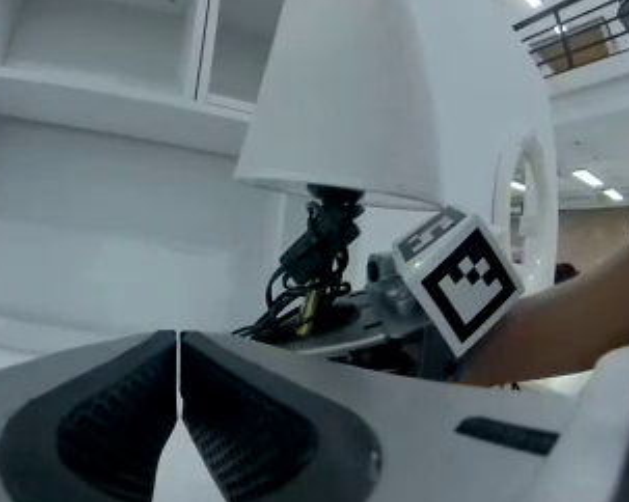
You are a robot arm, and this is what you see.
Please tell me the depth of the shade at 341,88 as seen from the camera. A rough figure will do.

The image puts the shade at 341,88 at a depth of 18cm.

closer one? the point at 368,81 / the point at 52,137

Between the point at 368,81 and the point at 52,137, the one closer to the camera is the point at 368,81.

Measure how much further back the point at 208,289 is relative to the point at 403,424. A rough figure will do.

The point at 208,289 is more remote from the camera than the point at 403,424 by 59cm.

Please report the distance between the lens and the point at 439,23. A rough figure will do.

The image puts the point at 439,23 at a depth of 94cm.

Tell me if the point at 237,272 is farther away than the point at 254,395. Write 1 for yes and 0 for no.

1

